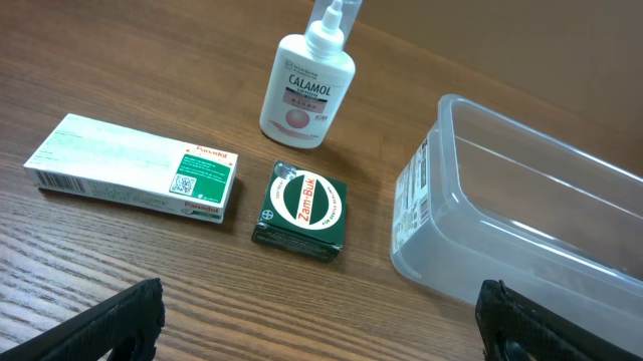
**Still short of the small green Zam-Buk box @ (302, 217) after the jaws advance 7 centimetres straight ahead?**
yes

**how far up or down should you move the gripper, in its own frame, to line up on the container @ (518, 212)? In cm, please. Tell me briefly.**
It's 10.4 centimetres down in the gripper's frame.

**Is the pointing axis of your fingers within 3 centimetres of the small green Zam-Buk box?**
no

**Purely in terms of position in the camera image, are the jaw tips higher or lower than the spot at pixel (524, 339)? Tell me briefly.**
In the camera image, the jaw tips appear higher than the spot at pixel (524, 339).

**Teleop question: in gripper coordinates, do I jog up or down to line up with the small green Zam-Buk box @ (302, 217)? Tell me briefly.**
Shift down.

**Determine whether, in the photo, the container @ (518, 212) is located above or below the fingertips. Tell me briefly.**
The container @ (518, 212) appears above the fingertips in the photo.

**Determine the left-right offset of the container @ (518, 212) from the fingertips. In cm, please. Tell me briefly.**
Estimate: 20.3 centimetres to the right.

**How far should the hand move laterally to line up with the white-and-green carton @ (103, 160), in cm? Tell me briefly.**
Approximately 14.0 centimetres to the left.

